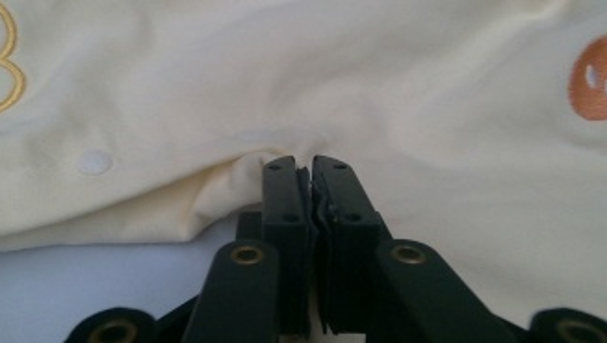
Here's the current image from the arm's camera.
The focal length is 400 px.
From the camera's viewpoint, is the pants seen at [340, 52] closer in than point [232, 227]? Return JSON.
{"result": false}
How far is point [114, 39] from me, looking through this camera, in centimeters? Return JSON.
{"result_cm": 11.9}
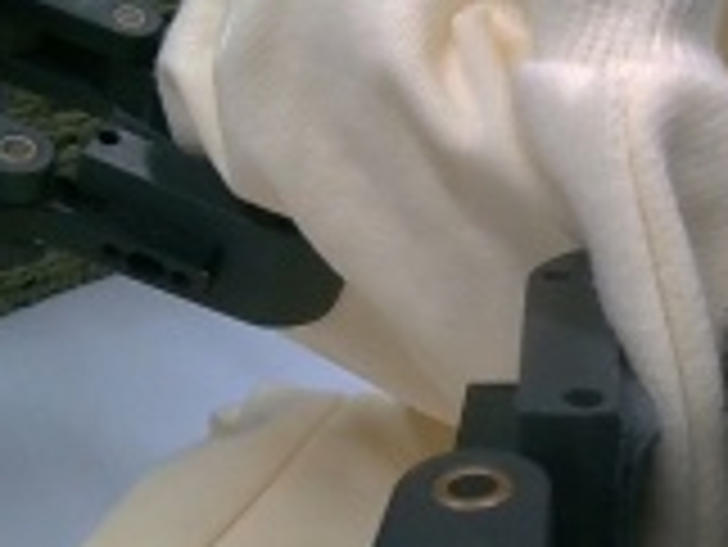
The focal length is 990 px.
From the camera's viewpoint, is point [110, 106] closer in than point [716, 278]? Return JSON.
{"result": false}
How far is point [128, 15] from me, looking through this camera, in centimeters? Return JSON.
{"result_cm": 17.0}
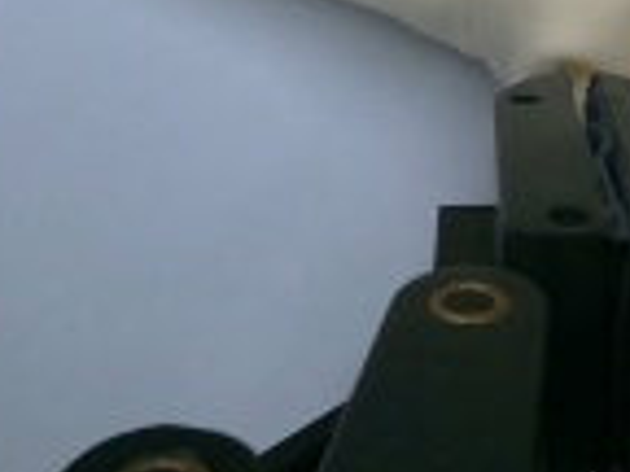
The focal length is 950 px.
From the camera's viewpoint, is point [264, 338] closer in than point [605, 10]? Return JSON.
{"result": false}
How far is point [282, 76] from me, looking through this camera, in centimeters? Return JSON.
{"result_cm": 15.3}
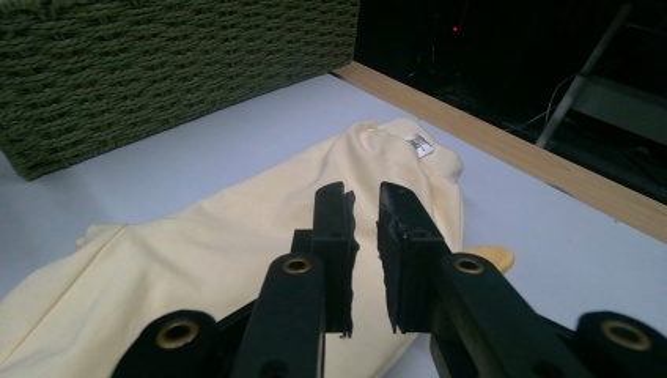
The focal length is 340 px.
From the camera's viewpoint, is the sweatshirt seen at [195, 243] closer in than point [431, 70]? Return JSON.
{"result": true}
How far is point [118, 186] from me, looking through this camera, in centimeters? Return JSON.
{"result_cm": 26.1}
